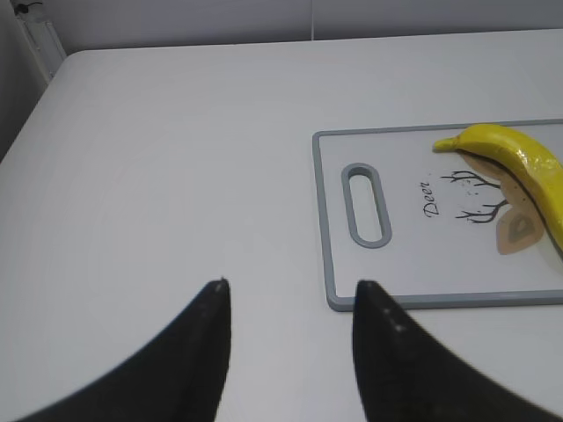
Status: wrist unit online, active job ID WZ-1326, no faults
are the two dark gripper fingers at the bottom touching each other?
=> No, there's a gap between them.
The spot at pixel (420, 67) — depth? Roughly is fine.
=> 61 centimetres
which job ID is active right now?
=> The active job ID is WZ-1326.
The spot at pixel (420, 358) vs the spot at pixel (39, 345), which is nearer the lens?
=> the spot at pixel (420, 358)
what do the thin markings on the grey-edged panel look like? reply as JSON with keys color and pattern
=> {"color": "black", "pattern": "branching lines"}
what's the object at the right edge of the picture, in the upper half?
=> It's a yellow banana.
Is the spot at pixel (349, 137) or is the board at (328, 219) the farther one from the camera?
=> the spot at pixel (349, 137)
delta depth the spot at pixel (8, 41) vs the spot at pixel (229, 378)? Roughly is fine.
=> 29 centimetres
